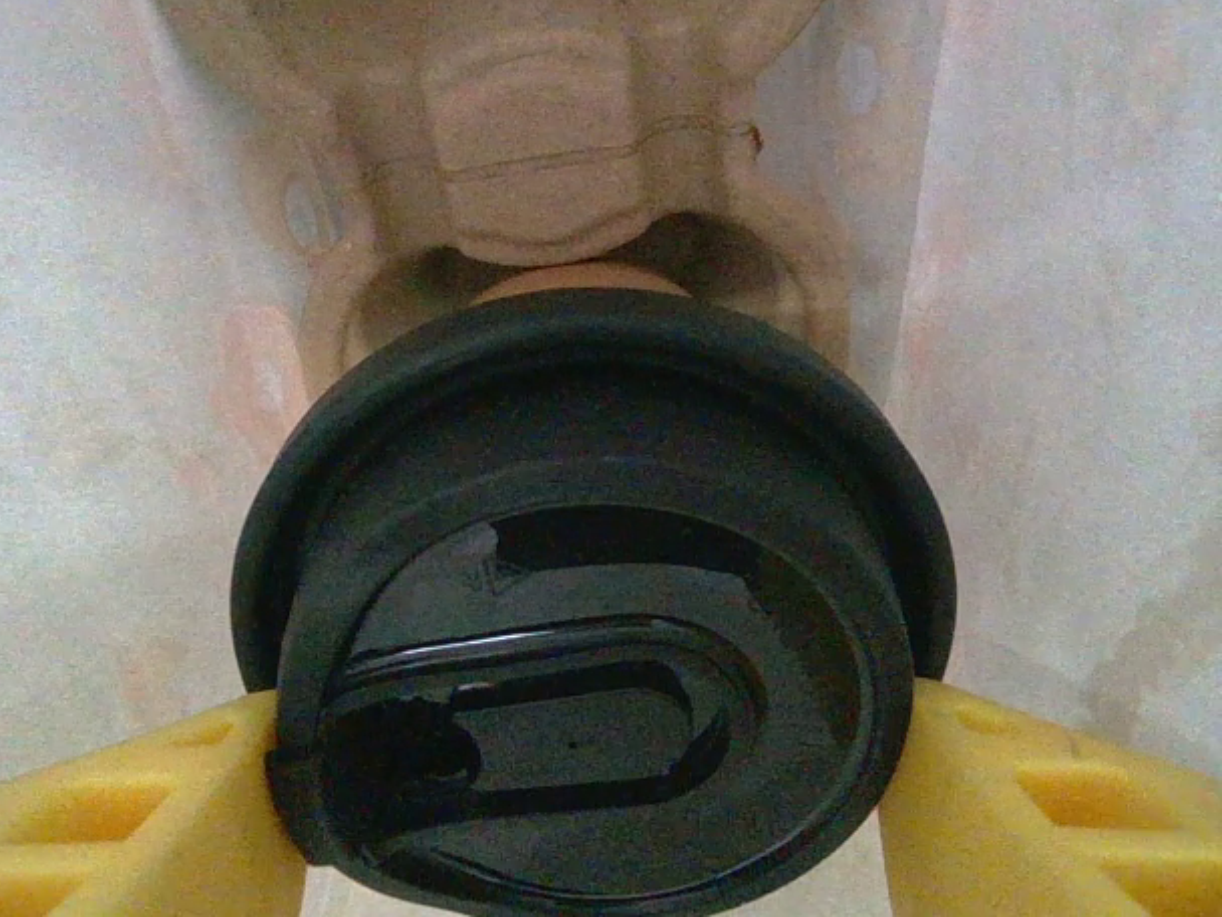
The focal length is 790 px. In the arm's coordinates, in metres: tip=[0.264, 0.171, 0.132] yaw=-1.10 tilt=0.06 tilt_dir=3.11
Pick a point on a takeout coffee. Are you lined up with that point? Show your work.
Takeout coffee: at (599, 616)
Going straight down, the gripper lands at: (590, 732)
Offset right in the picture ≈ 0.001 m
Offset up in the picture ≈ 0.022 m
Picture right, in the arm's axes = (cos(yaw), sin(yaw)) = (cos(-1.10), sin(-1.10)) = (0.454, -0.891)
Picture up, in the arm's axes = (-sin(yaw), cos(yaw)) = (0.891, 0.454)
Move = offset right · picture right + offset up · picture up = 0.001 · (0.454, -0.891) + 0.022 · (0.891, 0.454) = (0.020, 0.009) m
Goal = tip + move = (0.264, 0.171) + (0.020, 0.009) = (0.284, 0.180) m
Distance to move = √(0.020² + 0.009²) = 0.022 m
Lined up (within 0.02 m)? 0.022 ≥ 0.02, so no
